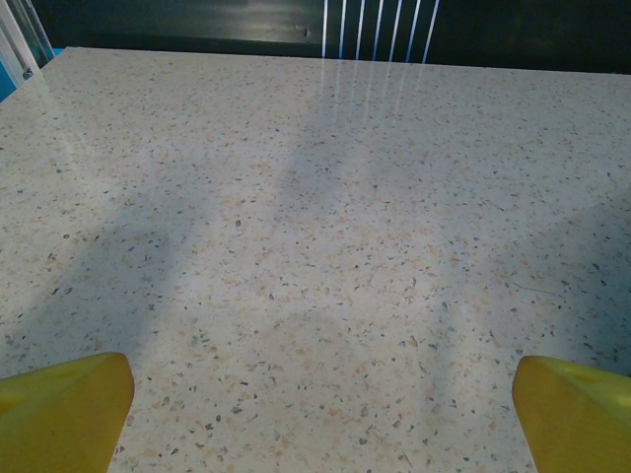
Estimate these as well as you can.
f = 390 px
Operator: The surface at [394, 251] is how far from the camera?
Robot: 22.4cm
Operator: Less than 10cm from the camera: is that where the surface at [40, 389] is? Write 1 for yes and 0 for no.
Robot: 1
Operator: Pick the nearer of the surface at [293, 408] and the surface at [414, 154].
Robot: the surface at [293, 408]
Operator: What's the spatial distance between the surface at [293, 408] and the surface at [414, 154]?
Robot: 20.5cm
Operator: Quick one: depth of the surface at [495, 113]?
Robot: 33.8cm
